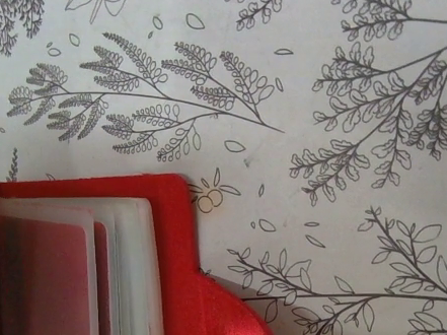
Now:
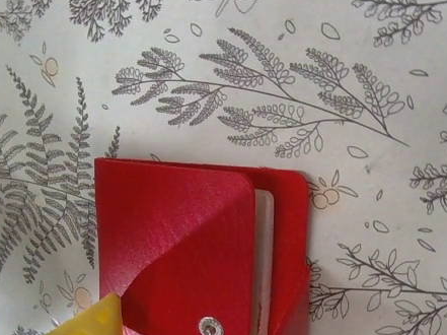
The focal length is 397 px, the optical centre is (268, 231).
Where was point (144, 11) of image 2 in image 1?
[27, 28]
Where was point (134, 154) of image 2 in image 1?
[31, 176]
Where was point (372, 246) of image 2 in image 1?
[261, 248]
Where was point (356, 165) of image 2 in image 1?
[235, 161]
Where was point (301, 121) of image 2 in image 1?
[178, 120]
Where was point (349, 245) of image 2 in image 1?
[238, 249]
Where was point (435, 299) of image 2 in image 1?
[332, 303]
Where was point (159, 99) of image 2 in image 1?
[49, 116]
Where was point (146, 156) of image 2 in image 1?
[42, 177]
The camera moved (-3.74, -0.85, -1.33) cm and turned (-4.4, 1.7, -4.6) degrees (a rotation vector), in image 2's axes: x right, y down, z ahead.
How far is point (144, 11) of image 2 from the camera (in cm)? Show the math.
Same point in image 1: (27, 28)
Lens distortion: too large to triangulate
Depth by eye ≈ 14.3 cm
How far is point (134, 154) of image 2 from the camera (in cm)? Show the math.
Same point in image 1: (31, 176)
Lens distortion: small
Corrected for the turn = (31, 176) rotated by (4.4, -1.7, 4.6) degrees = (17, 123)
Shift in x = 17 − 134 = -117 px
Pixels from centre = 17 − 268 = -251 px
Depth = (focal length × move right − pixels from centre × move ahead) / shift = (397 × (-3.74) − (-251) × (-1.33)) / (-117) = (-1484.78 − 333.83) / (-117) = -1818.61 / (-117) = 15.5 cm
